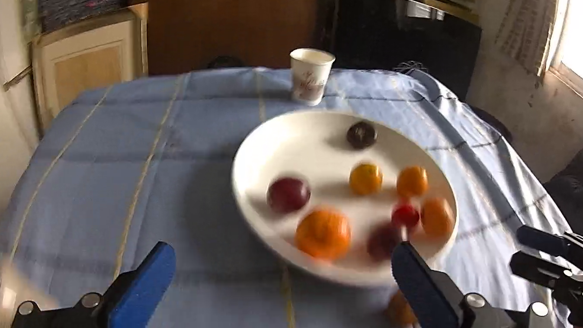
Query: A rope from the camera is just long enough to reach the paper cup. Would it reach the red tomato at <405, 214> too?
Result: yes
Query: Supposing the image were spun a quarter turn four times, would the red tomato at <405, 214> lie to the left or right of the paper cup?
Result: right
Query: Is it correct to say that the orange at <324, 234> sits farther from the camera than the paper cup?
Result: no
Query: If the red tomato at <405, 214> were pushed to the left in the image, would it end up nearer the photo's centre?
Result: yes
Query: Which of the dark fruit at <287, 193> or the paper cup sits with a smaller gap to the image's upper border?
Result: the paper cup
